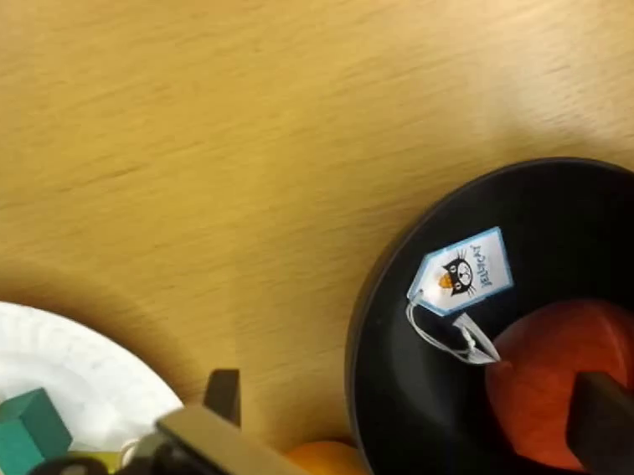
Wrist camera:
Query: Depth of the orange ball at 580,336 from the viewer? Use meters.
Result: 0.27
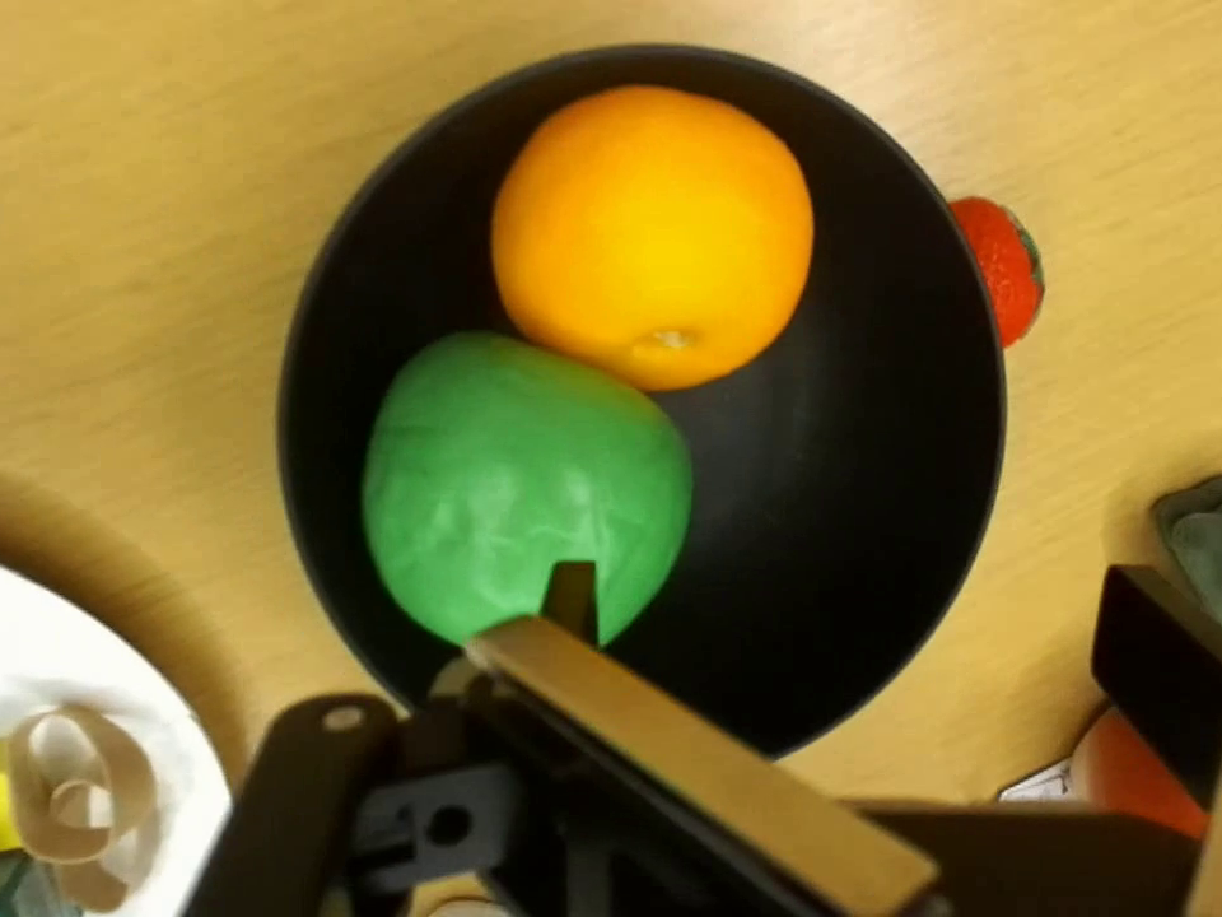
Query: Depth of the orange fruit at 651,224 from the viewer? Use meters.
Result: 0.19
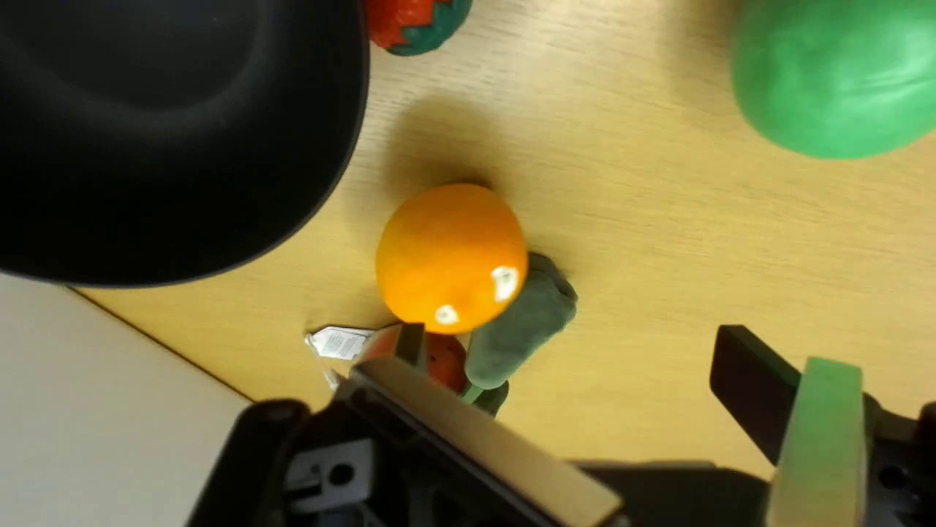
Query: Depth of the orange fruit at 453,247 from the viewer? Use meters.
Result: 0.23
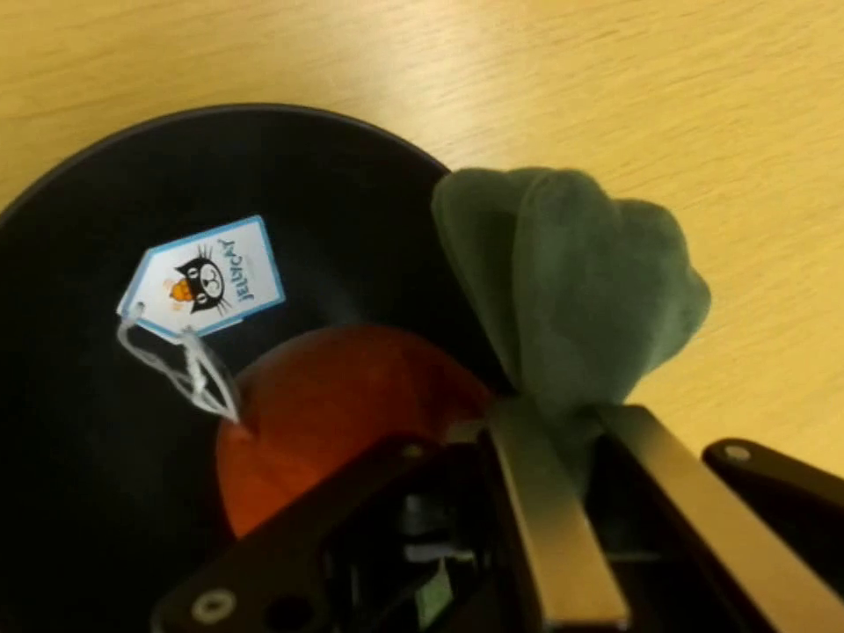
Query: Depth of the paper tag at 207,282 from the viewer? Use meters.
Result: 0.22
